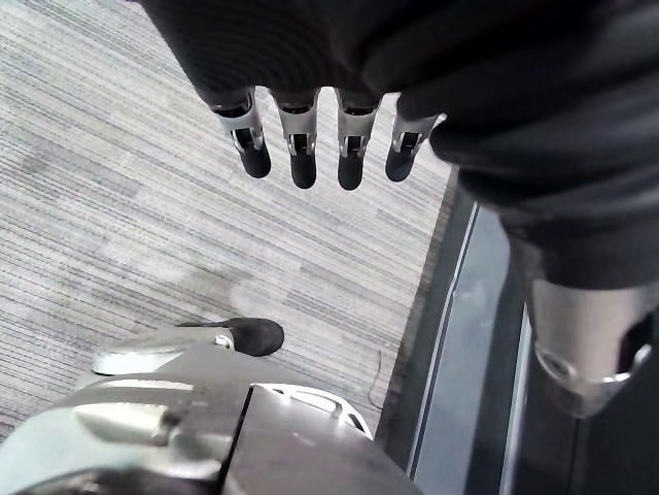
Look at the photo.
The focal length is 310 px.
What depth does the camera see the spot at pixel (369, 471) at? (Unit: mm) 121 mm
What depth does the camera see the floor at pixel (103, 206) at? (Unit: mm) 524 mm
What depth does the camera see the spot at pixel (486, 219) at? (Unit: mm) 612 mm
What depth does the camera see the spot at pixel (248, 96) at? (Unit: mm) 105 mm
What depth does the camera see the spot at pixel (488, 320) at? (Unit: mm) 565 mm
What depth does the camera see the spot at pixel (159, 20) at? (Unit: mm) 68 mm
